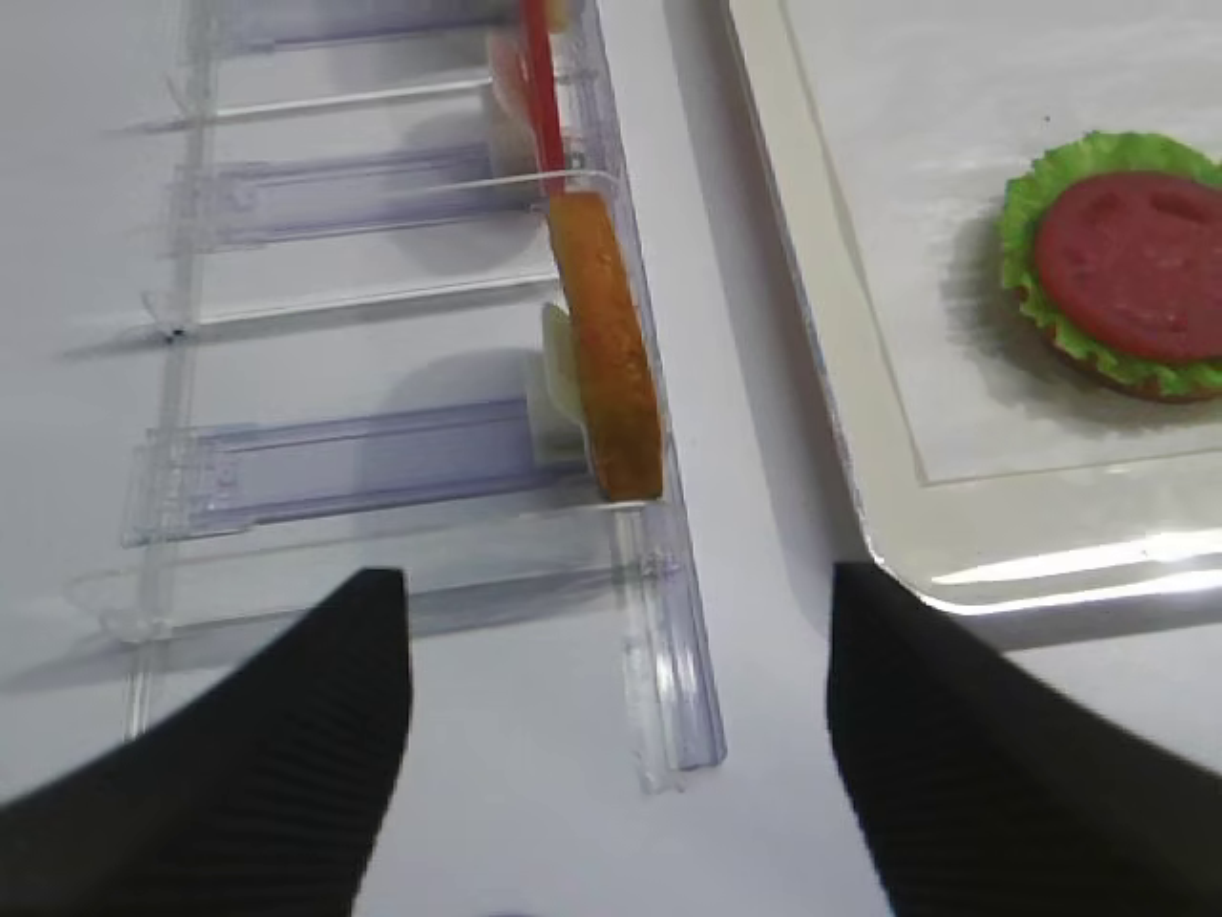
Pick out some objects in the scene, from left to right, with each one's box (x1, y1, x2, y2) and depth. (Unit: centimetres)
- clear acrylic rack: [71, 0, 726, 791], 37.0 cm
- red slice: [519, 0, 565, 193], 32.1 cm
- white tray: [727, 0, 1222, 613], 32.6 cm
- white paper sheet: [789, 0, 1222, 483], 40.3 cm
- red slice: [1035, 172, 1222, 365], 33.1 cm

